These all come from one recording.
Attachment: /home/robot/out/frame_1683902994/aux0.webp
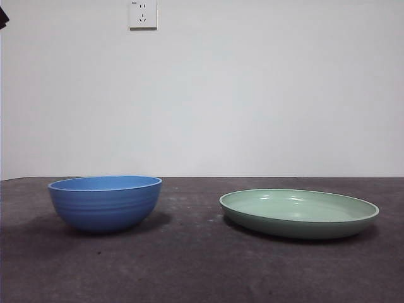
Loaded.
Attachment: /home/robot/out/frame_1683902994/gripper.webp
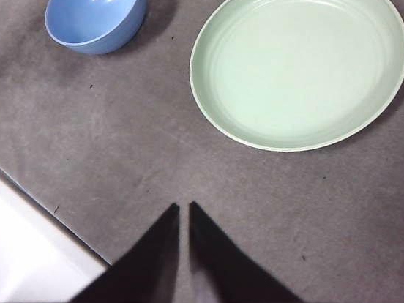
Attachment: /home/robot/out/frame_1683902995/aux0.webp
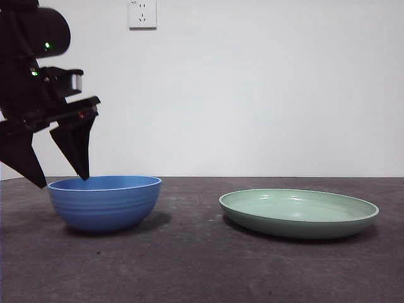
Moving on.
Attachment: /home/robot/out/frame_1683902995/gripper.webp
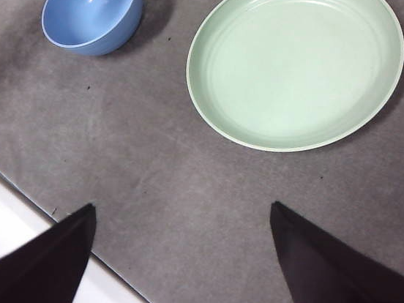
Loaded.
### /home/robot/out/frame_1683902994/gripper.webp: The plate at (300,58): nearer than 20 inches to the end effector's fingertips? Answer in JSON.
{"result": true}

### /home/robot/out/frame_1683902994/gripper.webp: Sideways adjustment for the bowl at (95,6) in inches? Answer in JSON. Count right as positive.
{"right_in": -4.8}

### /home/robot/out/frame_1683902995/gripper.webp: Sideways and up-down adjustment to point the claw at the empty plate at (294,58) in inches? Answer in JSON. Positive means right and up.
{"right_in": 4.5, "up_in": 0.8}

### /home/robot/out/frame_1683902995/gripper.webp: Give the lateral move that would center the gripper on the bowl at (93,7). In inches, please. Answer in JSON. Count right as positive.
{"right_in": -5.0}

